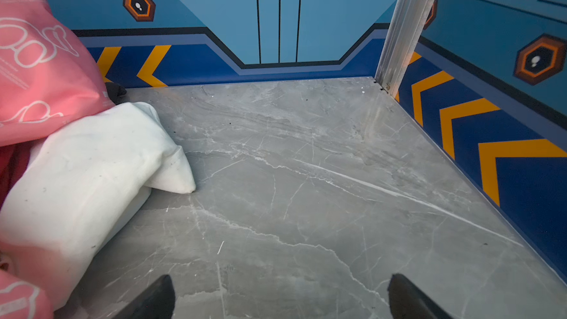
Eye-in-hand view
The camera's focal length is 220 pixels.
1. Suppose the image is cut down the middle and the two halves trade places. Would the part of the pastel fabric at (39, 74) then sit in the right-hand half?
yes
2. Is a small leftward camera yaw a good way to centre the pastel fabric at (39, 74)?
yes
